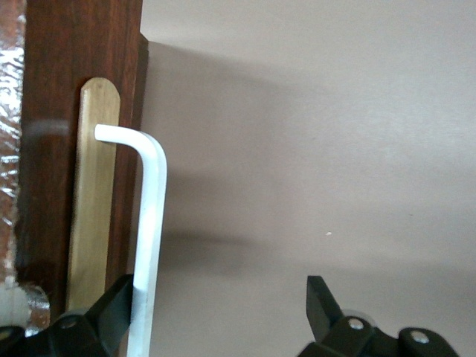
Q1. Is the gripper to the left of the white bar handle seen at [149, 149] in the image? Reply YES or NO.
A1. NO

